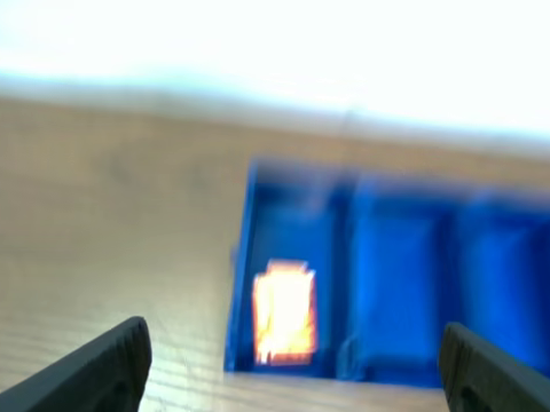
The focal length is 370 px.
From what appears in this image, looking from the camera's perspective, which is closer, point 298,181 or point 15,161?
point 298,181

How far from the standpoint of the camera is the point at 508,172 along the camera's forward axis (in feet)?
1.689

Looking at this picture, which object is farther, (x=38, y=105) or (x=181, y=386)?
(x=38, y=105)

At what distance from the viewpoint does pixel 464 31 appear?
1.217 ft

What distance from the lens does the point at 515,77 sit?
1.356 feet

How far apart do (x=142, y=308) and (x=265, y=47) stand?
0.311 m

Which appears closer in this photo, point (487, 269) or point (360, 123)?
point (487, 269)

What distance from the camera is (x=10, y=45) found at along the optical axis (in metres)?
0.442

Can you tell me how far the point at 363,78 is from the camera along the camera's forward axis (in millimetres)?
442

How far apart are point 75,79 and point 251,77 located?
0.242 m

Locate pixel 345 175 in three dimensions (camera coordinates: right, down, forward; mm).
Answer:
(92, -40, 484)

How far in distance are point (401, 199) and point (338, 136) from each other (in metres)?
0.145

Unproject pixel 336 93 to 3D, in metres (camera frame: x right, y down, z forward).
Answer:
(0.078, -0.143, 0.468)

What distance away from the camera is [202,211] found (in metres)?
0.439

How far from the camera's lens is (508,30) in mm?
364

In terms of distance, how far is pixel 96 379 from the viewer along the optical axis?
0.261 ft

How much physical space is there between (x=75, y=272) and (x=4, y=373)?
0.103 m

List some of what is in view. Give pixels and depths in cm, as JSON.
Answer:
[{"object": "orange candy", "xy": [285, 314], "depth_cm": 35.9}, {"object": "blue three-compartment tray", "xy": [409, 285], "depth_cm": 41.4}]
